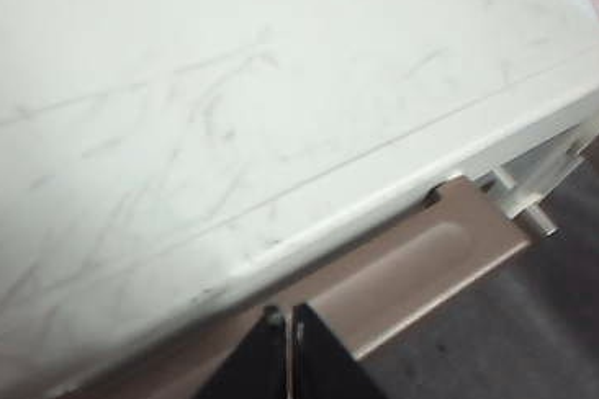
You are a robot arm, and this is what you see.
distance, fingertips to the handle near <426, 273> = 70 mm
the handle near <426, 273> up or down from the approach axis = down
